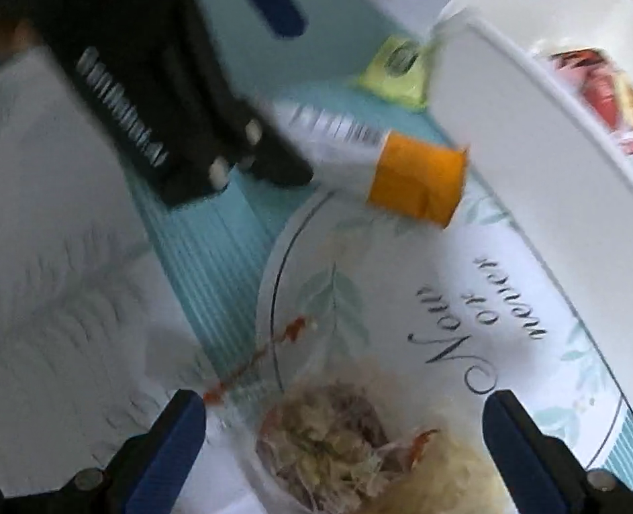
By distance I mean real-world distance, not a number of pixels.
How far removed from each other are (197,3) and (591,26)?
31.0 cm

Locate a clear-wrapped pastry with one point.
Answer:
(376, 465)

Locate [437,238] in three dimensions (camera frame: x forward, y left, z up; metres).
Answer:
(0.197, -0.060, 0.009)

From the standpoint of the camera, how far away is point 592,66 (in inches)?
6.29

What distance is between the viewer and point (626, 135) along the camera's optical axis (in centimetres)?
15.6

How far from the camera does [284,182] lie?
157mm

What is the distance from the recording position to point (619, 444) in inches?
5.97

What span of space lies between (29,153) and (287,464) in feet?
0.801

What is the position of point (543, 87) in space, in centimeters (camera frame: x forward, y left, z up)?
(13.7, -9.0, 7.0)

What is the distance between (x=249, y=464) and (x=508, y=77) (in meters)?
0.195

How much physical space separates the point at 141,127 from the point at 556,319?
0.197 metres

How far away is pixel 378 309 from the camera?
18.0cm

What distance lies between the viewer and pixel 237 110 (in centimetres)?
12.2

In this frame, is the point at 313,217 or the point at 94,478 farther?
the point at 313,217

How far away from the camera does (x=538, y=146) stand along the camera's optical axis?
15.7cm

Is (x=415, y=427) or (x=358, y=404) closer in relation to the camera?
(x=358, y=404)

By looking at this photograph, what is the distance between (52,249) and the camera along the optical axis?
187 mm

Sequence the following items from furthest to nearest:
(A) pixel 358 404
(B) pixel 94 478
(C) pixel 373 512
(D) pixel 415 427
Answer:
1. (D) pixel 415 427
2. (A) pixel 358 404
3. (C) pixel 373 512
4. (B) pixel 94 478
